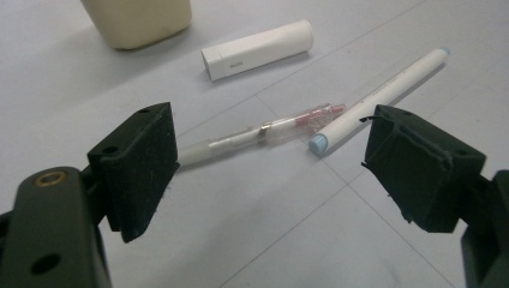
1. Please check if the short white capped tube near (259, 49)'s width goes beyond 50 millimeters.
no
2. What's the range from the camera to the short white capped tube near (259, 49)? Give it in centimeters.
About 19.8 centimeters.
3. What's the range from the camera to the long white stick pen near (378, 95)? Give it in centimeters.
Estimated at 17.9 centimeters.
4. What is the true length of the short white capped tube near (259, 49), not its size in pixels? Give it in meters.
0.088 meters.
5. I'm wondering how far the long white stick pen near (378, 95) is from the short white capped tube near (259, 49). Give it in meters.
Roughly 0.093 meters.
